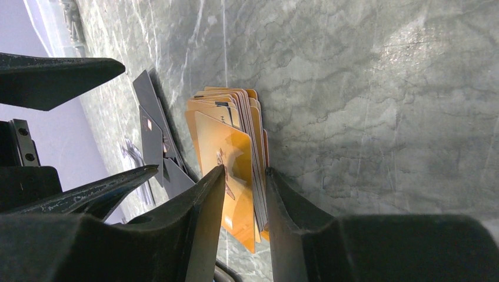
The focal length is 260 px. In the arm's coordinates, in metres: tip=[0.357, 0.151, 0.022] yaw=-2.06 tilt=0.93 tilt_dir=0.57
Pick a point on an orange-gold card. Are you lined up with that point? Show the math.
Orange-gold card: at (224, 142)
Where the gripper would land, going straight down: (244, 171)
Error right in the picture ~ -0.013 m
Error up in the picture ~ 0.016 m
Picture right, in the arm's axes = (cos(yaw), sin(yaw)) = (cos(-2.06), sin(-2.06)) = (-0.470, -0.883)
Picture up, in the arm's axes = (-sin(yaw), cos(yaw)) = (0.883, -0.470)
Move = error right * picture right + error up * picture up = -0.013 * (-0.470, -0.883) + 0.016 * (0.883, -0.470) = (0.020, 0.004) m
Target = tip + move = (0.357, 0.151) + (0.020, 0.004) = (0.377, 0.155) m
Length of the move = sqrt(0.020**2 + 0.004**2) = 0.02040 m
Lined up (within 0.02 m)? 0.02040 >= 0.02, so no
